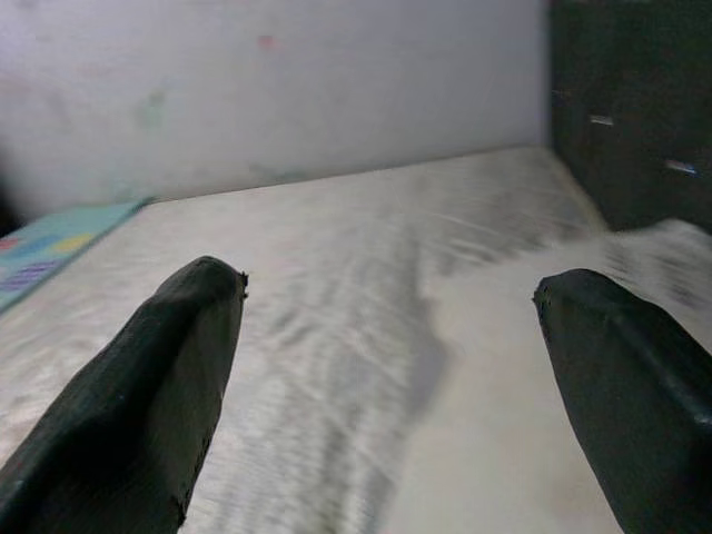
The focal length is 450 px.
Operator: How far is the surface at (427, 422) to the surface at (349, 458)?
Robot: 18.2 centimeters.
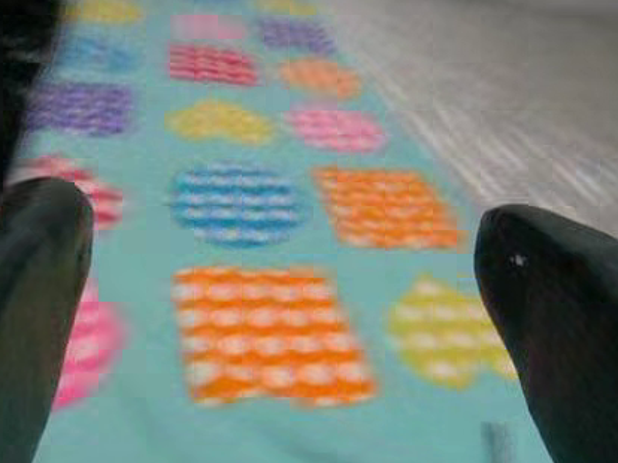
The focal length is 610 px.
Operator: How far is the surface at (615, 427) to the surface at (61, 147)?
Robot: 63.3 centimeters.
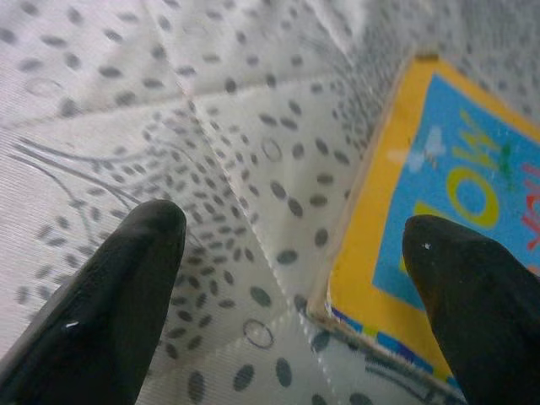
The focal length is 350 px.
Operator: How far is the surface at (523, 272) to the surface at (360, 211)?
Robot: 7.4 centimeters.
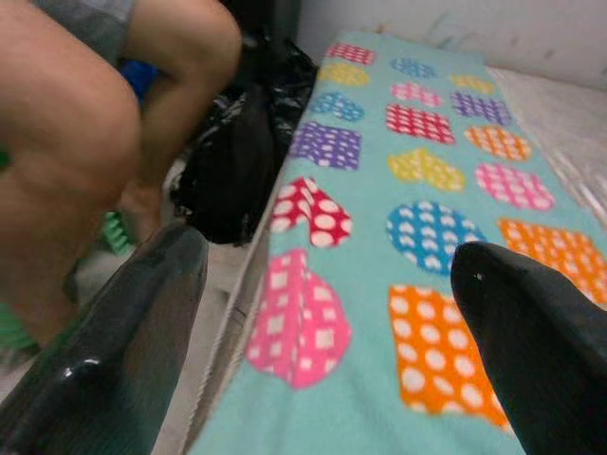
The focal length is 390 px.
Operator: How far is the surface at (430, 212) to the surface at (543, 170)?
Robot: 32.5 centimeters.
